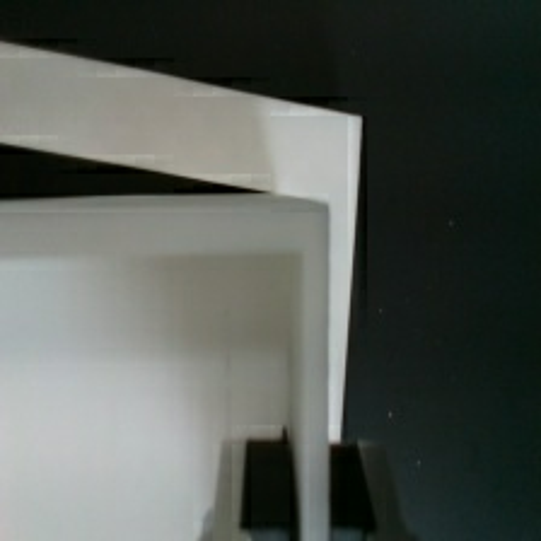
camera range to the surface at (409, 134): 18.1 centimetres.
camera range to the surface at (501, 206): 18.8 centimetres.
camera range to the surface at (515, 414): 19.7 centimetres.
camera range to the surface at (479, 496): 19.8 centimetres.
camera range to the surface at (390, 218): 18.3 centimetres.
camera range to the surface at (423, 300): 18.7 centimetres.
